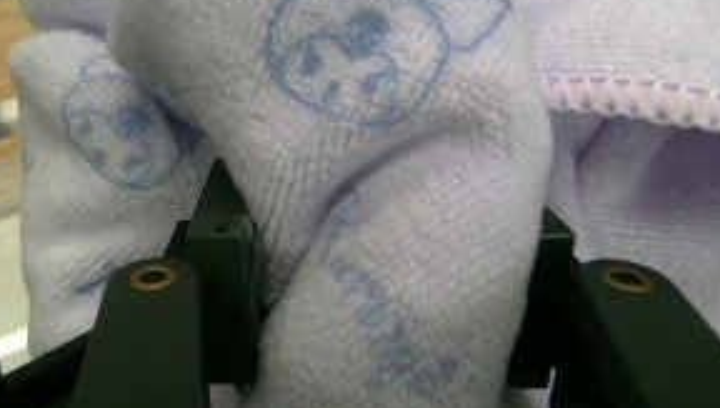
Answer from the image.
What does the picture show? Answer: A pale lavender towel with blue cartoon prints is bunched up between the two black jaws of a gripper.
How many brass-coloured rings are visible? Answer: Two
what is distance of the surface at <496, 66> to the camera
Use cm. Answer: 6.9 centimetres
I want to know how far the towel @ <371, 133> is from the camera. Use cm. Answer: 7.1 centimetres
